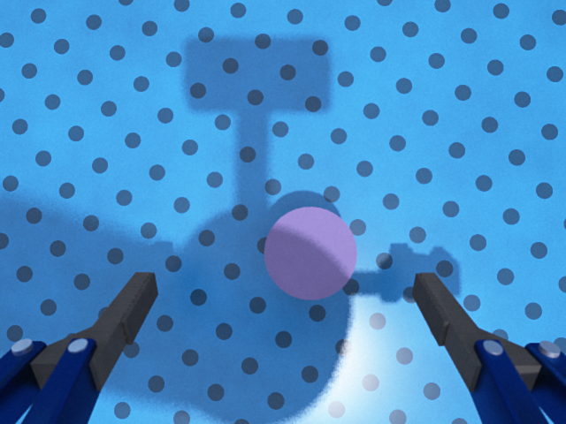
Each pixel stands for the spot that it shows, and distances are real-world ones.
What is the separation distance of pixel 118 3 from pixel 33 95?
5.9 centimetres

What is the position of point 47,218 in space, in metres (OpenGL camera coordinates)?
(-0.109, -0.003, -0.162)

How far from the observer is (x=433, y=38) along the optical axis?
0.16 m

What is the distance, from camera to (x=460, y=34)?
6.38 inches

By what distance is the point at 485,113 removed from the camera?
16.0 centimetres

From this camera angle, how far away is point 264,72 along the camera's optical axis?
0.535 ft

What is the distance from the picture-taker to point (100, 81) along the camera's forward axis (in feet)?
0.54

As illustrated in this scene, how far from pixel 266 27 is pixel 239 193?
0.258 feet

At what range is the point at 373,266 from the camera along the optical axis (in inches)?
6.20

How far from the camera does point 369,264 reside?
0.517 feet

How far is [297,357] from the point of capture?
0.16m

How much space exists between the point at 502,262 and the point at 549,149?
2.19 inches

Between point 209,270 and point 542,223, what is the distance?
151 mm

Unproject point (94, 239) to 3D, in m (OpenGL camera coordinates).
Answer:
(-0.086, -0.013, -0.161)
